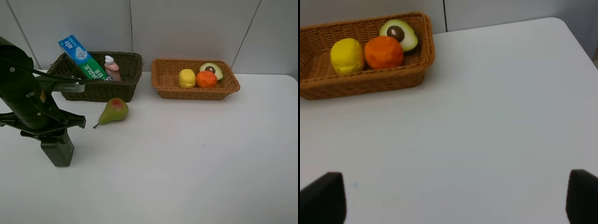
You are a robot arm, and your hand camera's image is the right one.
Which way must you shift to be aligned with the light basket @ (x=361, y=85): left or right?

left

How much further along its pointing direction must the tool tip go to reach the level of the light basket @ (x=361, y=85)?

39.7 cm

